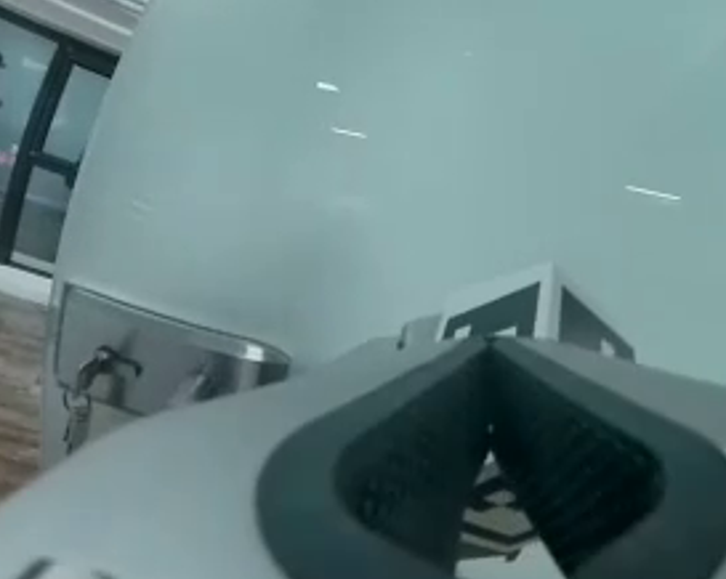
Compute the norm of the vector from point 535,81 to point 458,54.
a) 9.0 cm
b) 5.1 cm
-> a) 9.0 cm
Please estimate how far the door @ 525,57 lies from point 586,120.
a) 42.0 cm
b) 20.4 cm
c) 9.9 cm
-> c) 9.9 cm
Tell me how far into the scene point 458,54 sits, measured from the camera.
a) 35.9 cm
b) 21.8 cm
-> a) 35.9 cm
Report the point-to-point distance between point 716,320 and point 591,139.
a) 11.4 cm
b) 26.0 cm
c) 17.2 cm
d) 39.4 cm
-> b) 26.0 cm
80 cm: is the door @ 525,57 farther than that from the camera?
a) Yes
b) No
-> b) No
